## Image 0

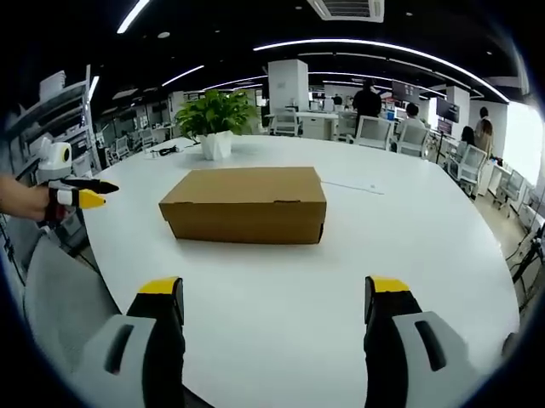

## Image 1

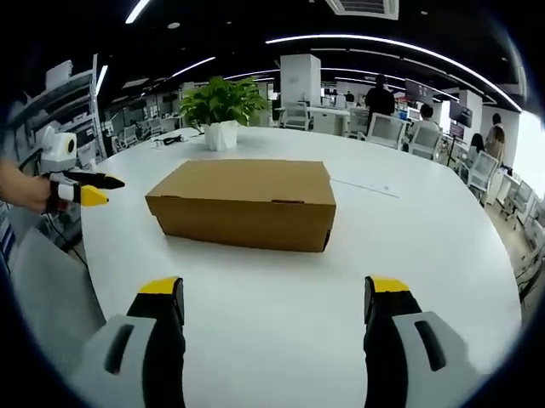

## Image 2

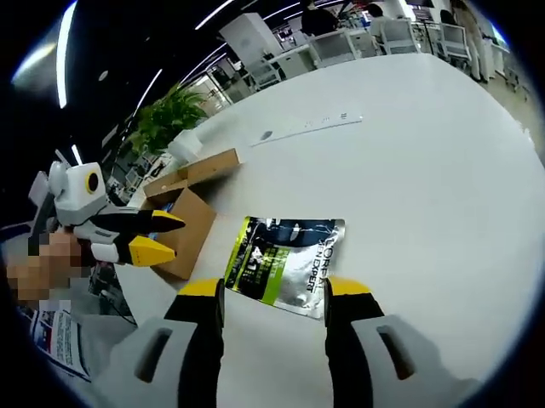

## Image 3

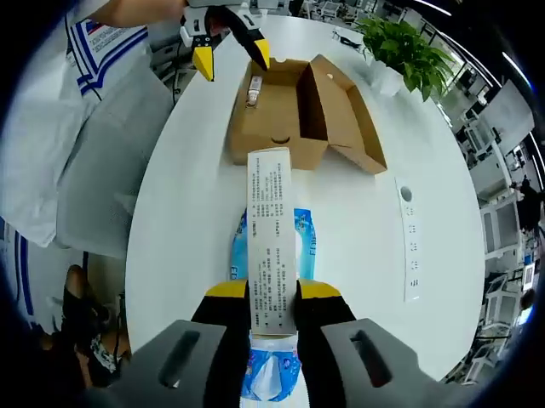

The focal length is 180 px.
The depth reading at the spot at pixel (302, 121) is 0.39 metres.
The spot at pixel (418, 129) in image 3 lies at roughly 0.45 metres from the camera.
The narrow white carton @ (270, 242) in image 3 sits 0.10 metres from the camera.
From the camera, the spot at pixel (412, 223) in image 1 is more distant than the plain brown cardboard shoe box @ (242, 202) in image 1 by 0.07 metres.
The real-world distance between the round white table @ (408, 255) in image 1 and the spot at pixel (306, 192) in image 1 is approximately 0.22 metres.
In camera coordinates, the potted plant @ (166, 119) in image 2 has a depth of 0.58 metres.
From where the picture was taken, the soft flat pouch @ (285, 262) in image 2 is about 0.22 metres away.
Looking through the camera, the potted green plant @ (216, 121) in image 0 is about 0.68 metres away.
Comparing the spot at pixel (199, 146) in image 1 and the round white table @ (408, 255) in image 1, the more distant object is the spot at pixel (199, 146) in image 1.
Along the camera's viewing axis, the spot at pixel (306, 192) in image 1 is 0.24 metres out.
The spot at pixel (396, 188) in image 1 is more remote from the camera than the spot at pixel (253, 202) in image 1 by 0.21 metres.
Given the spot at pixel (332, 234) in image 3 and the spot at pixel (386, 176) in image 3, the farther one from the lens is the spot at pixel (386, 176) in image 3.
